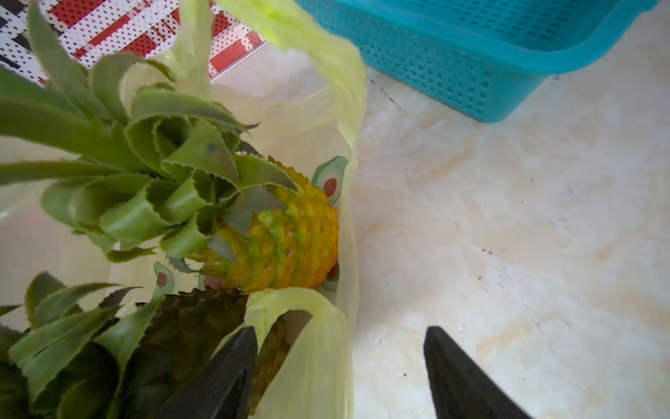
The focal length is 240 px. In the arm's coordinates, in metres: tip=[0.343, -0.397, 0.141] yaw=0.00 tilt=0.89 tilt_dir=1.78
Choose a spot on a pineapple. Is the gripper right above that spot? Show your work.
Pineapple: pixel (166, 176)
Going straight down, the gripper lands at: (374, 325)
Gap right in the image ≈ -0.058 m
Gap up in the image ≈ 0.055 m
Image right, in the arm's axes = (cos(yaw), sin(yaw)) = (cos(0.00), sin(0.00)) = (1.000, 0.000)
Image up, in the arm's axes = (-sin(yaw), cos(yaw)) = (0.000, 1.000)
Move = gap right × image right + gap up × image up = -0.058 × (1.000, 0.000) + 0.055 × (0.000, 1.000) = (-0.058, 0.055) m
Goal = tip + move = (0.343, -0.397) + (-0.058, 0.055) = (0.285, -0.342) m
Distance to move = √((-0.058)² + 0.055²) = 0.080 m
Lined up (within 0.02 m)? 0.080 ≥ 0.02, so no
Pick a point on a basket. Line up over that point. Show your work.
Basket: pixel (475, 53)
Going straight down, the gripper lands at: (374, 325)
Gap right in the image ≈ 0.087 m
Gap up in the image ≈ 0.156 m
Image right, in the arm's axes = (cos(yaw), sin(yaw)) = (cos(0.00), sin(0.00)) = (1.000, 0.000)
Image up, in the arm's axes = (-sin(yaw), cos(yaw)) = (0.000, 1.000)
Move = gap right × image right + gap up × image up = 0.087 × (1.000, 0.000) + 0.156 × (0.000, 1.000) = (0.087, 0.156) m
Goal = tip + move = (0.343, -0.397) + (0.087, 0.156) = (0.430, -0.241) m
Distance to move = √(0.087² + 0.156²) = 0.179 m
Lined up to begin with (within 0.02 m)? 0.179 ≥ 0.02, so no
